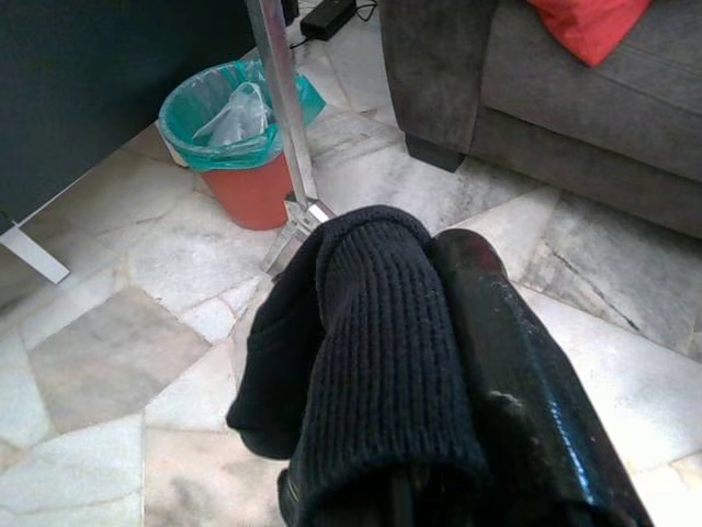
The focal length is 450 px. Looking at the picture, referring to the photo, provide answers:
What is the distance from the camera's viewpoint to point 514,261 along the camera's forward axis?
2.899 feet

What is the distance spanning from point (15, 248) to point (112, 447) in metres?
0.417

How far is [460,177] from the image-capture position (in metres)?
1.026

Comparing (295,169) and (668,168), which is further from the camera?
(668,168)

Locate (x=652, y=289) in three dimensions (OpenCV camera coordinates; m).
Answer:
(0.558, 0.054, 0.826)

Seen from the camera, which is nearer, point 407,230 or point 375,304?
point 375,304

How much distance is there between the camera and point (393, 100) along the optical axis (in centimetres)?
95.0

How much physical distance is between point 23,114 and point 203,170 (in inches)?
10.83

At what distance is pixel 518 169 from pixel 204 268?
67.5 cm

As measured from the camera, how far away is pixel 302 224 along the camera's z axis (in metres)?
0.609

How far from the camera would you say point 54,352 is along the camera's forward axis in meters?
0.857

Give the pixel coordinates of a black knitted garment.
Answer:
(373, 351)

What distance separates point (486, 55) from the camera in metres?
0.717

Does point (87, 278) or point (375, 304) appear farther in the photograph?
point (87, 278)

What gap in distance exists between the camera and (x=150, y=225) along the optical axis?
1016mm

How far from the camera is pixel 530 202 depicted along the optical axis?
96.5 cm

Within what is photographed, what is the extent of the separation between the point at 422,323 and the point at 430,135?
952 millimetres

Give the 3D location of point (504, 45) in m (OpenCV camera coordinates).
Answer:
(0.233, -0.330, 0.681)
